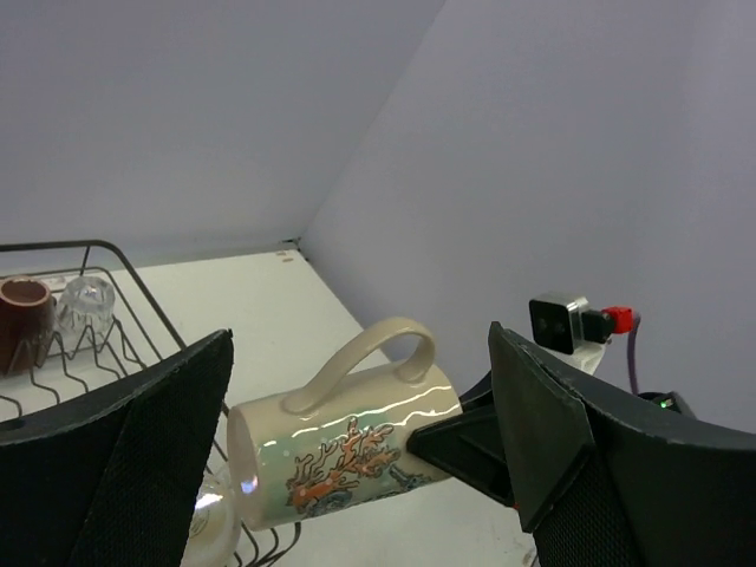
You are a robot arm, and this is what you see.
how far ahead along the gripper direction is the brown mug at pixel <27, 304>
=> approximately 0.20 meters
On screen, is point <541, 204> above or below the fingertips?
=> above
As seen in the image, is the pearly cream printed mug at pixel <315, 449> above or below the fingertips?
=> below
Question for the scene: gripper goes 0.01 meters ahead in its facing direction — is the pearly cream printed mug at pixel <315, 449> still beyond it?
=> yes
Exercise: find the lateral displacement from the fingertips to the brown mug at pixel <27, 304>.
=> left: 0.33 meters
